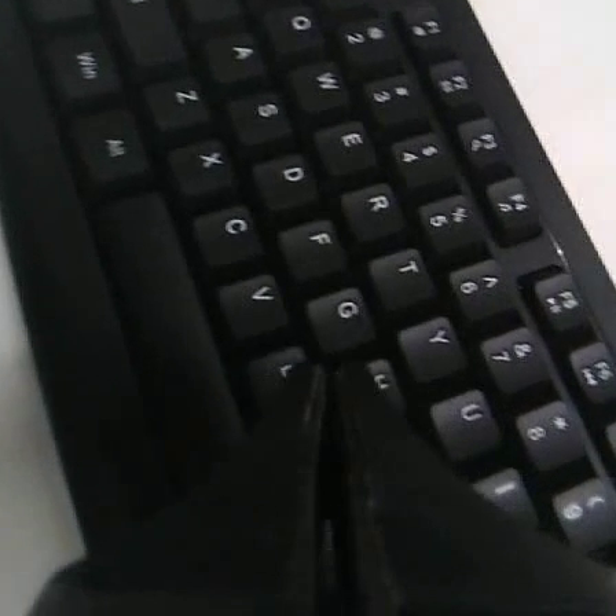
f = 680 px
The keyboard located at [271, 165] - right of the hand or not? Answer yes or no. No
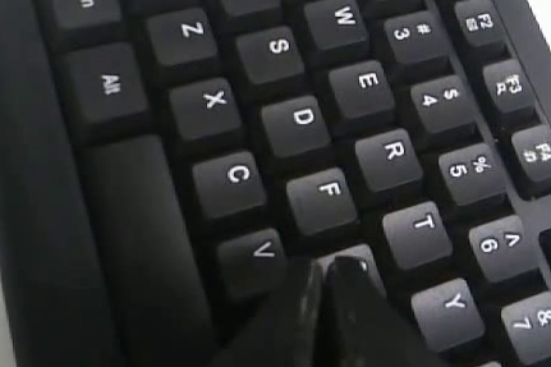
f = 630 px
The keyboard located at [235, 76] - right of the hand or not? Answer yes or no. No
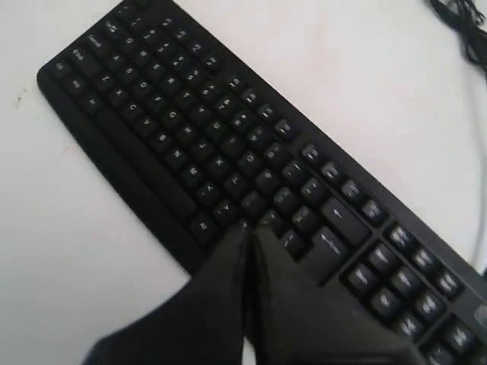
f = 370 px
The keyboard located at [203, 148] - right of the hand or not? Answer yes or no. No
